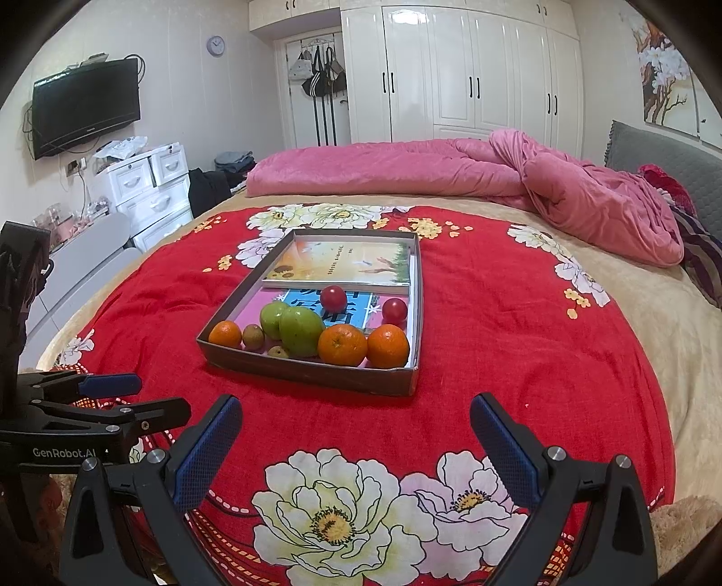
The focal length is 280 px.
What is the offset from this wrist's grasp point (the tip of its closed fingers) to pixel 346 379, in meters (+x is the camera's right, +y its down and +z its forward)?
(-0.011, 0.018, 0.103)

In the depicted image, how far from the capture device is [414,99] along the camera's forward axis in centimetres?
195.6

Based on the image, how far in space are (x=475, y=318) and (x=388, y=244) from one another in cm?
20.8

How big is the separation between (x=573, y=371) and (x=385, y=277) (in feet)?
0.85

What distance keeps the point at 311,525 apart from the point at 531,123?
10.070 ft

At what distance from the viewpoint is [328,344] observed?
0.735ft

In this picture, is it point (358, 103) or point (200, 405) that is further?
point (358, 103)

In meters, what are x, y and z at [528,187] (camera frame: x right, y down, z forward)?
(0.456, -0.342, 0.580)

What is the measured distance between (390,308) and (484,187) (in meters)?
0.64

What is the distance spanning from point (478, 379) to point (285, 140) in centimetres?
370.9

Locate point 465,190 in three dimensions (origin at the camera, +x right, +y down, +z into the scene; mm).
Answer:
(316, -368, 711)

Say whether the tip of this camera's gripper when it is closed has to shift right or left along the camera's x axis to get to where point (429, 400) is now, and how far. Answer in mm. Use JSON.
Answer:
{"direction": "right", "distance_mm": 60}

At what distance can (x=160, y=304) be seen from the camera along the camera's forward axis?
0.37 meters

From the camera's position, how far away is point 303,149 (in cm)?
90.4

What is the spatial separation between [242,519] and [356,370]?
15.5 centimetres

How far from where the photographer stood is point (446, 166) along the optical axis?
0.71 m

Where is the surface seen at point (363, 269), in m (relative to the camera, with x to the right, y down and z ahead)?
(0.007, -0.065, 0.389)

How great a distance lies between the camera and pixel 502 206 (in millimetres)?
675

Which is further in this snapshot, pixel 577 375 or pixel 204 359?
pixel 204 359

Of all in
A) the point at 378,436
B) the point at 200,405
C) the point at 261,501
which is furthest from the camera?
the point at 200,405

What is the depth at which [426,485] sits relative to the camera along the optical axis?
0.542ft

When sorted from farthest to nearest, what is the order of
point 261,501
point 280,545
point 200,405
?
1. point 200,405
2. point 261,501
3. point 280,545

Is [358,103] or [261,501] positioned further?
[358,103]

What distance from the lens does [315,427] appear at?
0.22m

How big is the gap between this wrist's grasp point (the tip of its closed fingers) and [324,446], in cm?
10.3

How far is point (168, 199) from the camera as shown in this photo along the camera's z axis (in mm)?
1189

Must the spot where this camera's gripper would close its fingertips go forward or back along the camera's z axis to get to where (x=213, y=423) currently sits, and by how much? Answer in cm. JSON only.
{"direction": "back", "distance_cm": 4.7}
